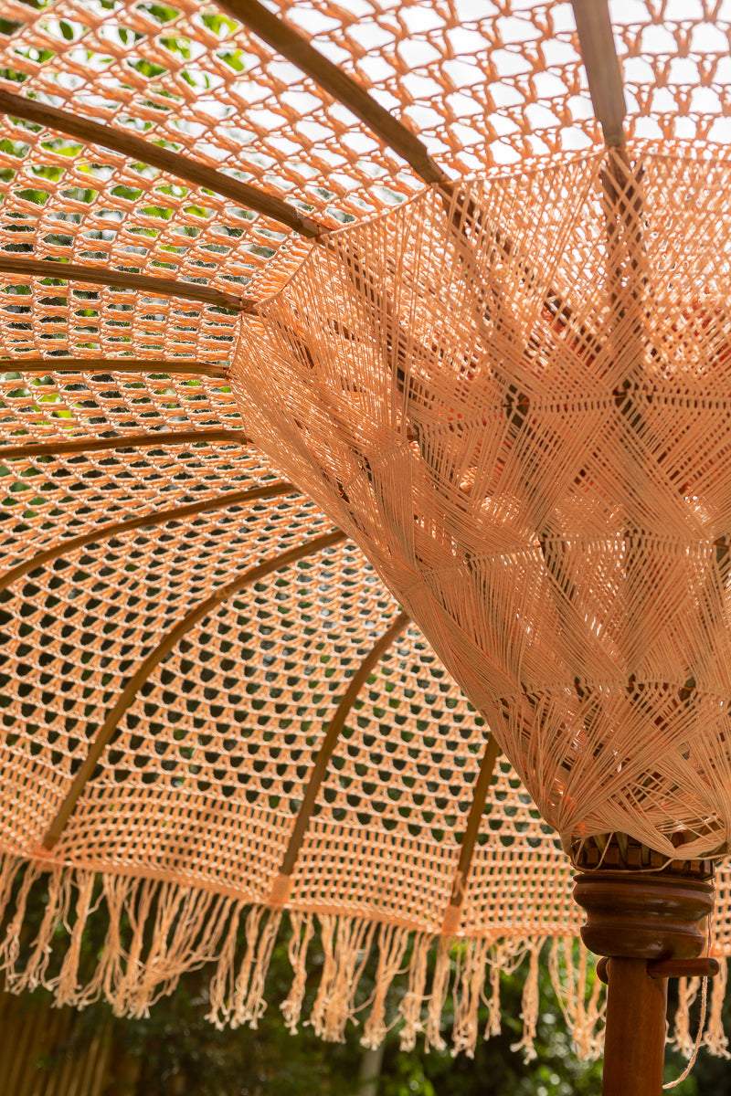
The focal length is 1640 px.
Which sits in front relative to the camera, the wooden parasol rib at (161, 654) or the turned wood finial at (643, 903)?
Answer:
the turned wood finial
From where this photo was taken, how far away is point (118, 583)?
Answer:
~214.0 cm
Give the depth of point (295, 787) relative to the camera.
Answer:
~225.1 cm
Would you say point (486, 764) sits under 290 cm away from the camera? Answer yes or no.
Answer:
yes
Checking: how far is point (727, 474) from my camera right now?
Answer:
~141.0 cm
